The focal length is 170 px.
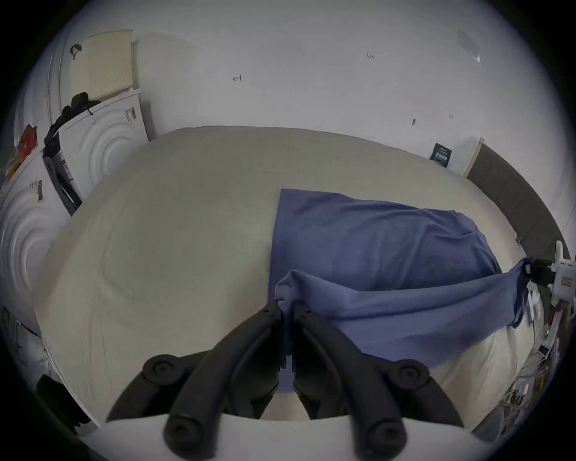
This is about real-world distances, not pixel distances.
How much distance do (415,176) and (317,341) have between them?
675 millimetres

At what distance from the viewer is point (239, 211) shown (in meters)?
0.295

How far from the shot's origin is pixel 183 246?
0.238 meters

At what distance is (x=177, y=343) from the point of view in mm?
146

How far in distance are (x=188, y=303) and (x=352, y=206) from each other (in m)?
0.308

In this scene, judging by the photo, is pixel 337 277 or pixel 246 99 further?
pixel 246 99

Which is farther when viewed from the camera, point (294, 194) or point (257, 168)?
point (257, 168)

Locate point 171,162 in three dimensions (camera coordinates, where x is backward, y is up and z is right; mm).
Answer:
(-444, 225, -385)

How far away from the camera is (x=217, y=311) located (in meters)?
0.179

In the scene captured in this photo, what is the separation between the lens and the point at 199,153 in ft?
1.595

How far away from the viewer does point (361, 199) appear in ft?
1.123

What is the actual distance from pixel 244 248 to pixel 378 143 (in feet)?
2.869

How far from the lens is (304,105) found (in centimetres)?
70.3

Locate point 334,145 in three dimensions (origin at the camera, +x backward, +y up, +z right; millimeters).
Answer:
(-603, 341, 183)

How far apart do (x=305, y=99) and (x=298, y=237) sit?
0.788 meters

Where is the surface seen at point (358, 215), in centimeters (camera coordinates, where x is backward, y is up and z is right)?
(-28.8, 2.9, 12.6)

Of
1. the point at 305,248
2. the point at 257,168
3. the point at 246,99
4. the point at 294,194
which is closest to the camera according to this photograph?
the point at 305,248

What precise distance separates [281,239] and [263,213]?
69 mm

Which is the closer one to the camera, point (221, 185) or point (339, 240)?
point (339, 240)

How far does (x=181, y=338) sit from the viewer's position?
0.496 feet

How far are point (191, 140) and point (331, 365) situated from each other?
32.69 inches

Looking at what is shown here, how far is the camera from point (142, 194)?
33.0 centimetres

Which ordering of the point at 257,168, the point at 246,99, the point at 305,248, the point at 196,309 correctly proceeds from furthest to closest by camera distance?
the point at 246,99, the point at 257,168, the point at 305,248, the point at 196,309
